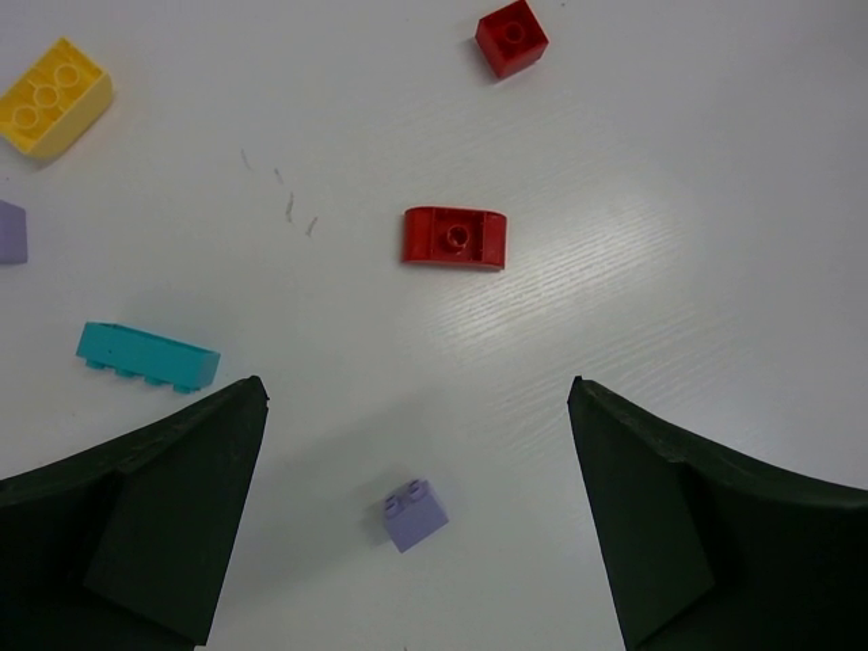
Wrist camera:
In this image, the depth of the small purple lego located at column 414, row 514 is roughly 0.292 metres.
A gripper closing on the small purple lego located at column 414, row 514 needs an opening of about 0.032 metres.
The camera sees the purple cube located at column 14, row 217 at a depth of 0.298 metres.
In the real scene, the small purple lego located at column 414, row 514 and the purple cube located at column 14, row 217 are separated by 0.281 metres, point to point.
